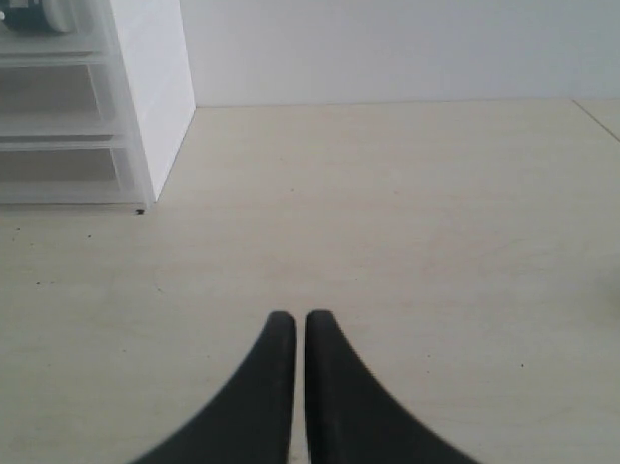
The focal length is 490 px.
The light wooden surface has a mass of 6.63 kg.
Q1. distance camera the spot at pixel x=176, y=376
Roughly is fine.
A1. 33 centimetres

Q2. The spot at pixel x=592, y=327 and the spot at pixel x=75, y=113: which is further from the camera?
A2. the spot at pixel x=75, y=113

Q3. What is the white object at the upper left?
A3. a shelf unit

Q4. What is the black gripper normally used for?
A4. It is used for grasping and holding objects.

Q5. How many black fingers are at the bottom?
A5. There are two black fingers.

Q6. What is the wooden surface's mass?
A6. The wooden surface has a mass of 6.63 kg.

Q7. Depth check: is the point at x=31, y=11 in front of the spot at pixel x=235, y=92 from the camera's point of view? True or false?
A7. true

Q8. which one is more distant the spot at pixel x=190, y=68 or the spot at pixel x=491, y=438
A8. the spot at pixel x=190, y=68

